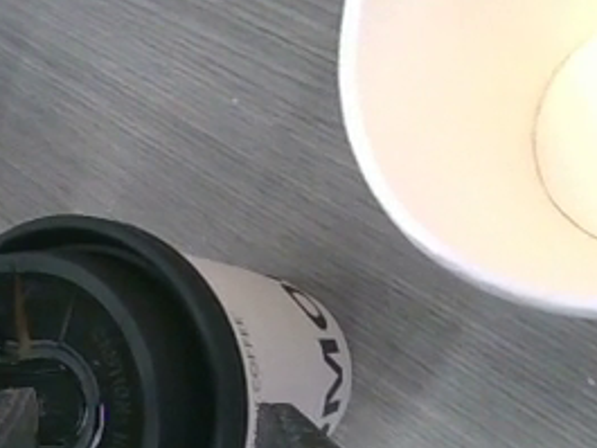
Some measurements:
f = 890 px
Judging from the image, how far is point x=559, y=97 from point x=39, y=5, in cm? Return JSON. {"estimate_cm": 21.3}
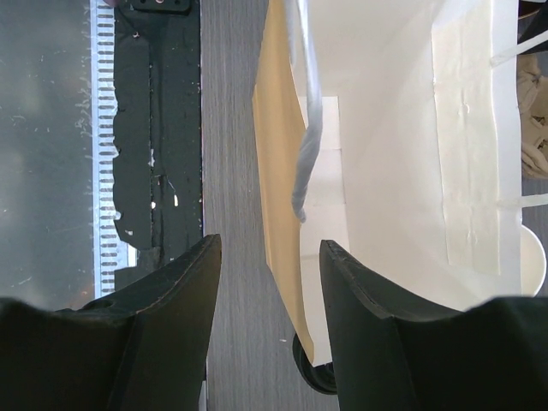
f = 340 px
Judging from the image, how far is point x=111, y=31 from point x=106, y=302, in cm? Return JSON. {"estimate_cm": 43.2}
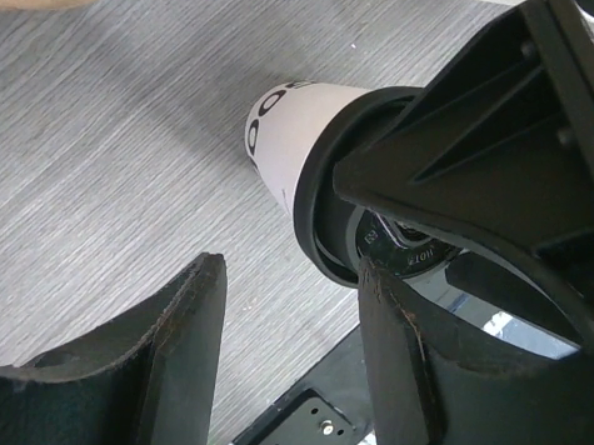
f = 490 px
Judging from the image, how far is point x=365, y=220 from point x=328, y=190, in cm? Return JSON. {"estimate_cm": 1.8}
